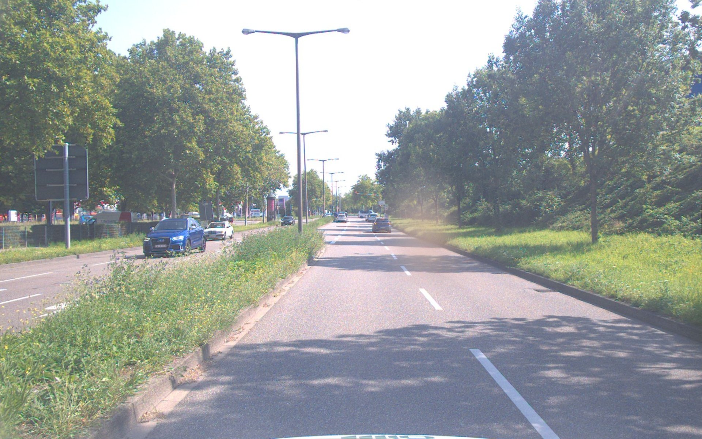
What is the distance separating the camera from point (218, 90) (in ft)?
147

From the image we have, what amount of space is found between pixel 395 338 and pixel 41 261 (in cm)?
2047

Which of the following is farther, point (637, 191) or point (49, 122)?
point (637, 191)

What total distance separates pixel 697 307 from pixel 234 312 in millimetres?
6306

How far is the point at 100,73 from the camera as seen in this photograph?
82.7ft

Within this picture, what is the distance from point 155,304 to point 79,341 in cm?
197

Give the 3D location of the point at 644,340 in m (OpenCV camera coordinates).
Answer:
(3.72, 1.53, 7.63)

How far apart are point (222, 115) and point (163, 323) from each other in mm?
39801

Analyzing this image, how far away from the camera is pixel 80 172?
2959 centimetres

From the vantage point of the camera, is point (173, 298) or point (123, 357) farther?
point (173, 298)

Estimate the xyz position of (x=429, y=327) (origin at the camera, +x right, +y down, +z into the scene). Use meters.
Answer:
(1.02, 1.49, 8.27)

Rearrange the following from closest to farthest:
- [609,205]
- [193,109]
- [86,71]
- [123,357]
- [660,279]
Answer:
[123,357] → [660,279] → [86,71] → [609,205] → [193,109]

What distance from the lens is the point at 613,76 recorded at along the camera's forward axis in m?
22.4

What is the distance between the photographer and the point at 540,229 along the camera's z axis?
33.2 m

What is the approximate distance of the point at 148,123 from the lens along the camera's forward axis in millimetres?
43902

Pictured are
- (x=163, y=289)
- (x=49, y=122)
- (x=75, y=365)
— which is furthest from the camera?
(x=49, y=122)

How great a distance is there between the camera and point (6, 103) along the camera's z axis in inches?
784

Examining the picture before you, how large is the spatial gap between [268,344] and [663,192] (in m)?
23.7

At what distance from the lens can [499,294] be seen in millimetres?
11758

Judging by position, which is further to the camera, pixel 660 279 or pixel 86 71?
pixel 86 71

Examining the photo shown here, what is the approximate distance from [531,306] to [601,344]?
304 centimetres

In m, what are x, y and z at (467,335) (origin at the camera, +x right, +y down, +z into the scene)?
(1.46, 1.49, 7.74)

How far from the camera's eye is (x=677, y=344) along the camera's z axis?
7.34 meters
